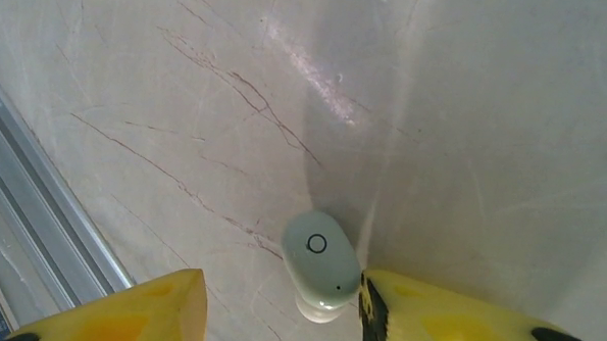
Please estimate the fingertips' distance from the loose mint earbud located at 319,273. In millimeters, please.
12 mm from the fingertips.
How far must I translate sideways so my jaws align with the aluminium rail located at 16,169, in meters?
For the aluminium rail located at 16,169: 0.117 m to the left.
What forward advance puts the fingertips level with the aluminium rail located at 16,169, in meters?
Estimated 0.084 m.
